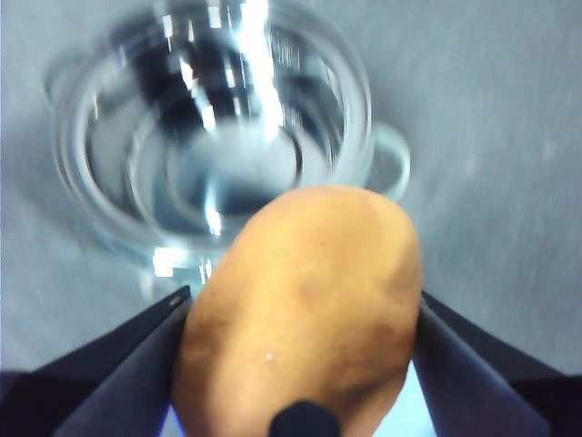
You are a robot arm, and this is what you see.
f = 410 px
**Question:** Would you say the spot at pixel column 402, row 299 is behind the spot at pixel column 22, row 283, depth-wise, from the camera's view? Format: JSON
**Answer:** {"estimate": false}

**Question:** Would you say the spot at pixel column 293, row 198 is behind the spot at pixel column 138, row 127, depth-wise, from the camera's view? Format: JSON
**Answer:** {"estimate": false}

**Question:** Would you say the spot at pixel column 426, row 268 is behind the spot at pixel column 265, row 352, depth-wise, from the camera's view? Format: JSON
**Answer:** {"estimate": true}

